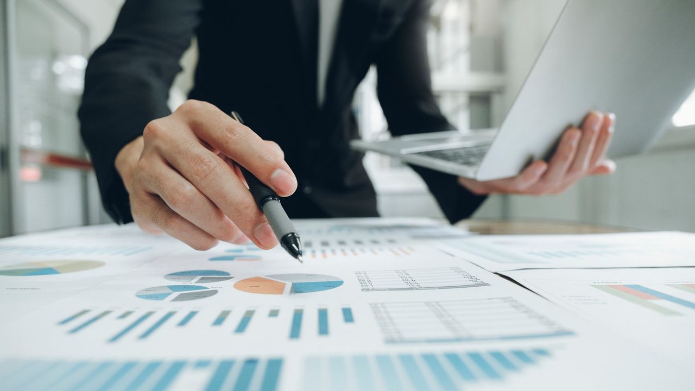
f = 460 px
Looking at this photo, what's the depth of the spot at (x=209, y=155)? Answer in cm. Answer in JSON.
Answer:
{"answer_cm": 34.7}
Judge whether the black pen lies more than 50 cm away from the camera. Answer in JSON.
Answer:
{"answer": false}
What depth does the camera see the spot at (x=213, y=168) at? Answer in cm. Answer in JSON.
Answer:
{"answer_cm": 34.0}
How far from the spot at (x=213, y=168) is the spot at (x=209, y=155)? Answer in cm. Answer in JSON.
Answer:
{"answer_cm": 1.3}
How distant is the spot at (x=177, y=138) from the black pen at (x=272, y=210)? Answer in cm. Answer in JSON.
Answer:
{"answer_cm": 10.1}
